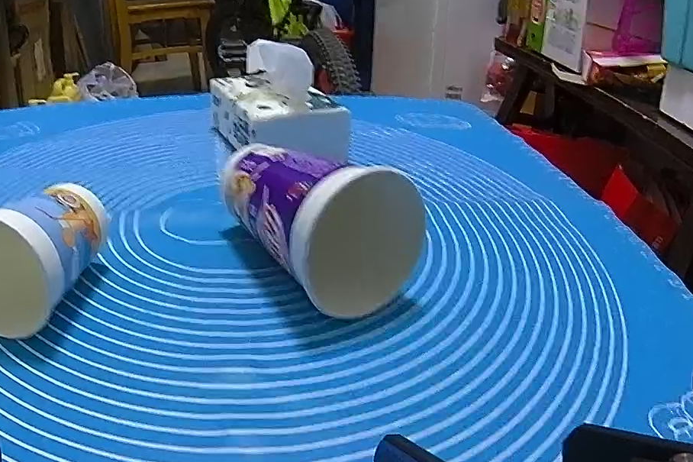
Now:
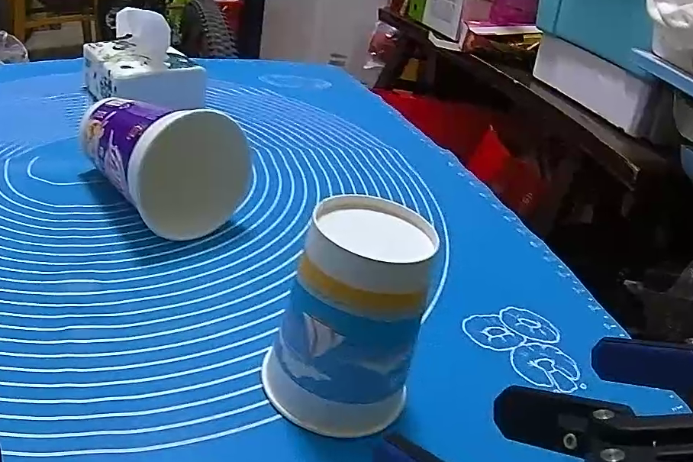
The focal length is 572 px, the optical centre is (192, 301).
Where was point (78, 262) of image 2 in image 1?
[231, 344]
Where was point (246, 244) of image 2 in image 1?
[420, 322]
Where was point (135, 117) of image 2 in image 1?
[294, 173]
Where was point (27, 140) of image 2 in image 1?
[156, 188]
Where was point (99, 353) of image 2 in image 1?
out of view
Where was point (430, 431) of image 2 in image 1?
out of view
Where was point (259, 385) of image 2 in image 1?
out of view
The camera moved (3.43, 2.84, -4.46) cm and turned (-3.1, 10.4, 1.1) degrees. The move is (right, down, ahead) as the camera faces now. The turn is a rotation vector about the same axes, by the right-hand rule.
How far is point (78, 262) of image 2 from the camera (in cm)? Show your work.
Match in image 1: (231, 344)
Lens distortion: small
With the camera's turn undone = (231, 344) rotated by (3.1, -10.4, -1.1) degrees = (127, 313)
Shift in y = 313 - 262 = 51 px
Pixels from centre = 313 - 301 = 12 px
Depth = (focal length * move down - pixels from centre * move ahead) / shift = (572 * 2.84 - 12 * (-4.46)) / 51 = (1624.48 - (-53.52)) / 51 = 1678 / 51 = 32.9 cm
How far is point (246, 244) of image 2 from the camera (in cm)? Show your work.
Match in image 1: (420, 322)
Lens distortion: too large to triangulate
Estimated depth: about 35.1 cm
